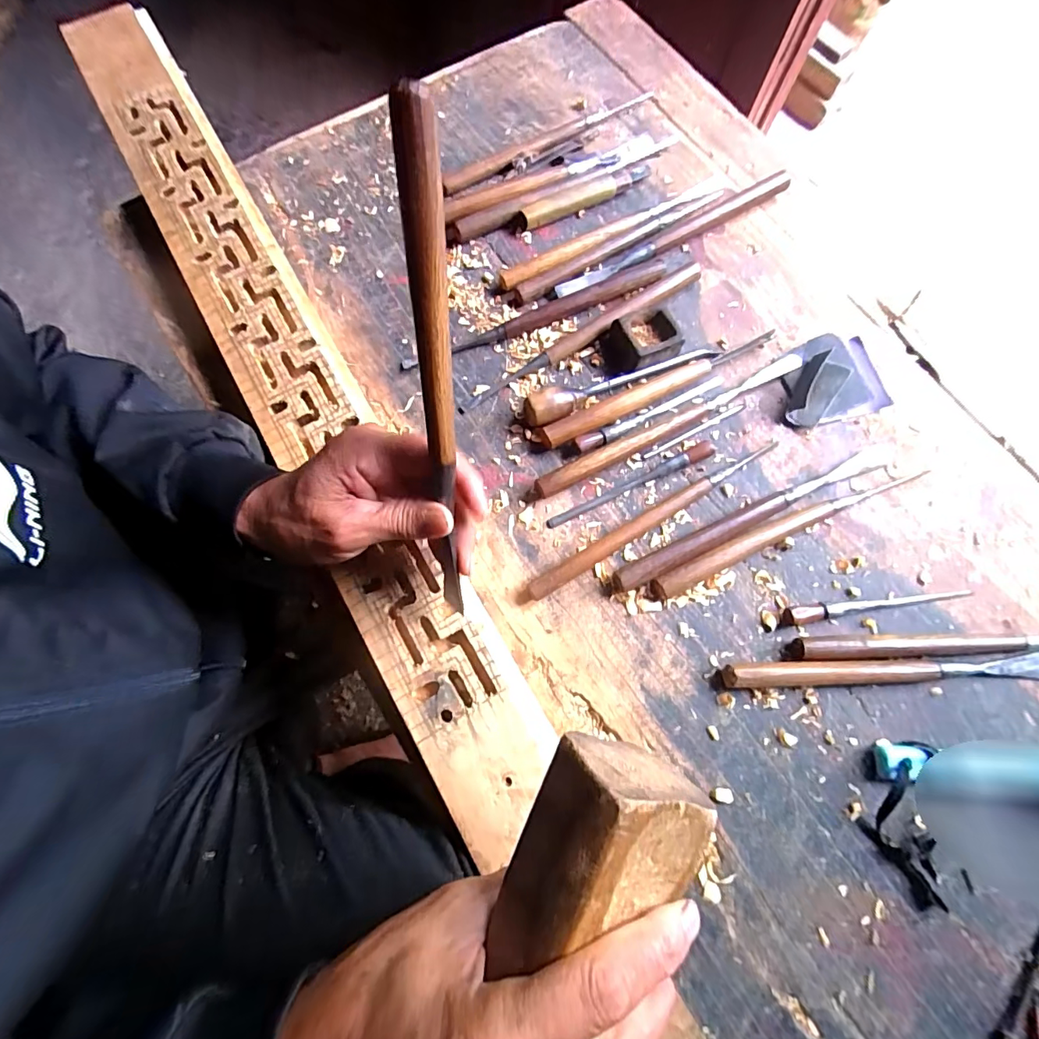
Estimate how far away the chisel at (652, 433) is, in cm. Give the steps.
Endpoints: (531, 493), (799, 361)
Actual size ≈ 25.0 cm
Size in the image = √((799 - 531)² + (493 - 361)²) = 299 px
Focal length ≈ 480 px
Depth = focal length × actual size / size in the image = 480 × 25.0 / 299 = 40.1 cm
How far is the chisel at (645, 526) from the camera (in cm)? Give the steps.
Endpoints: (519, 599), (771, 443)
Actual size ≈ 23.5 cm
Size in the image = √((771 - 519)² + (599 - 443)²) = 296 px
Depth = focal length × actual size / size in the image = 480 × 23.5 / 296 = 38.1 cm
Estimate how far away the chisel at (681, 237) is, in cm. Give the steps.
Endpoints: (556, 297), (789, 176)
Actual size ≈ 24.6 cm
Size in the image = √((789 - 556)² + (297 - 176)²) = 263 px
Depth = focal length × actual size / size in the image = 480 × 24.6 / 263 = 44.9 cm
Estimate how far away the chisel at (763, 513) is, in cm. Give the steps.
Endpoints: (611, 587), (874, 454)
Actual size ≈ 23.4 cm
Size in the image = √((874 - 611)² + (587 - 454)²) = 295 px
Depth = focal length × actual size / size in the image = 480 × 23.4 / 295 = 38.1 cm
